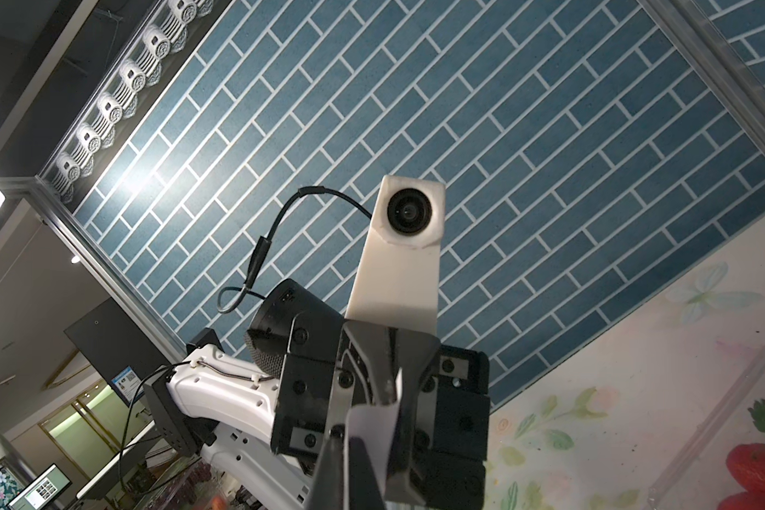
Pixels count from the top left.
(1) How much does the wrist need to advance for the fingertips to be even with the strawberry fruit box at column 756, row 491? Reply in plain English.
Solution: Only counting the approach direction, the strawberry fruit box at column 756, row 491 is forward of the fingertip plane by 0.114 m.
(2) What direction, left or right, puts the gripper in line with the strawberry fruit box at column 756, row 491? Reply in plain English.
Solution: The side of the gripper that the strawberry fruit box at column 756, row 491 is on is the right.
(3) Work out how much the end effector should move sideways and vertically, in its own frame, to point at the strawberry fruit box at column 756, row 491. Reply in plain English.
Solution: To center the strawberry fruit box at column 756, row 491 on the tool axis, the gripper moves 0.324 m to the right and 0.200 m down.
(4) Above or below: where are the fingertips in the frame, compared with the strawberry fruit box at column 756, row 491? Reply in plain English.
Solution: The fingertips appear above the strawberry fruit box at column 756, row 491 in the frame.
